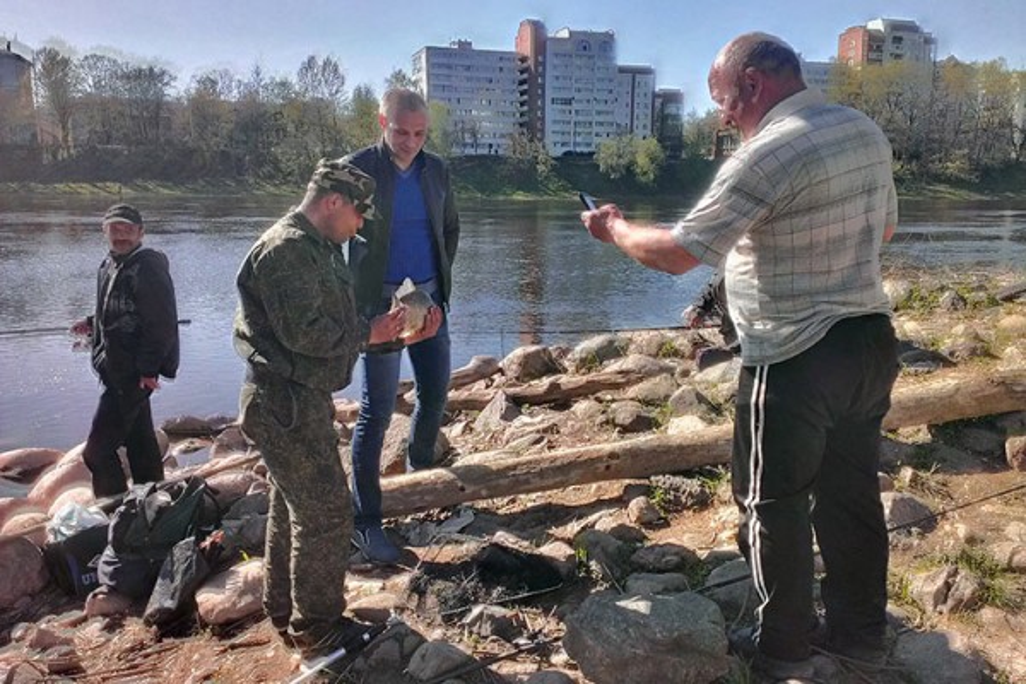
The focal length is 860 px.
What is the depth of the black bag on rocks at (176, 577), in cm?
371.1
